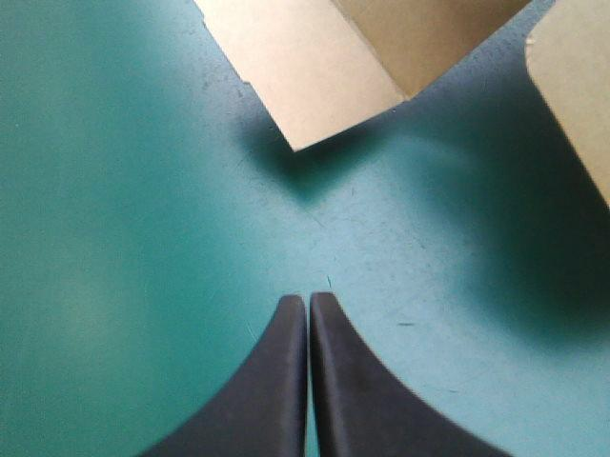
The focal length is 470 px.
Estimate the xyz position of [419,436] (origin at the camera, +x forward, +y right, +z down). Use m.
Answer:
(0.061, 0.015, 0.030)

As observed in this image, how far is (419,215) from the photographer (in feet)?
1.021

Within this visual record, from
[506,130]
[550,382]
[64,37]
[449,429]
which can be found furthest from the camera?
[64,37]

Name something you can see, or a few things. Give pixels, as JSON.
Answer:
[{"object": "lid", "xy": [581, 87]}]

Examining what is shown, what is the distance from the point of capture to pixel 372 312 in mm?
277

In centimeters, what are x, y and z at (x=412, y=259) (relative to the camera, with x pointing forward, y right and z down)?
(29.4, 6.9, 3.4)

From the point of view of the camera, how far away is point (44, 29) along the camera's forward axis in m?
0.480

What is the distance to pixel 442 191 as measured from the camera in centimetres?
32.0

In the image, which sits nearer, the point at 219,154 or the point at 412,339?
the point at 412,339

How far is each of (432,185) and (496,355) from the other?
11.7cm

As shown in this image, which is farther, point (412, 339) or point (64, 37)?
point (64, 37)

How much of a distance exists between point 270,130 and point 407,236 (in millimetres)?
138

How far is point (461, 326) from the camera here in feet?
0.879

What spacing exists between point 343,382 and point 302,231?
0.778ft

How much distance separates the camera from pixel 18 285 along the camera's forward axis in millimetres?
314

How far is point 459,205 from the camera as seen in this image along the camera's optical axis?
0.312 meters

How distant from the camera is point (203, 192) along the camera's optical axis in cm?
34.1

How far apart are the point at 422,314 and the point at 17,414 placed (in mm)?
236
